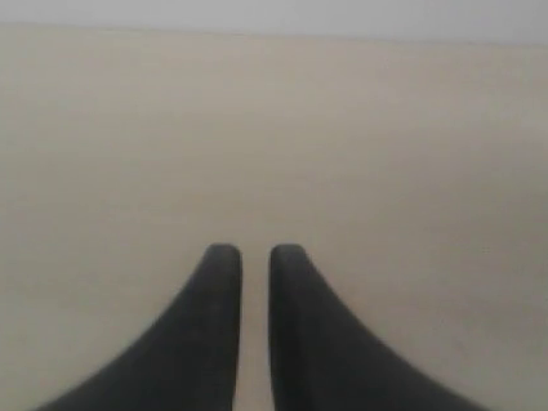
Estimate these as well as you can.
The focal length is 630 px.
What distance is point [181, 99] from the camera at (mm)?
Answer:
546
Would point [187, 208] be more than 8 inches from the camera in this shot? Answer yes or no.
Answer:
yes
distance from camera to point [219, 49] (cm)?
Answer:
62.8
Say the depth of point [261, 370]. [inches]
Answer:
12.9
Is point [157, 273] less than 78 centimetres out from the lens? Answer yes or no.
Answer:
yes
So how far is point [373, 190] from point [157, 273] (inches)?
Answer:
6.4
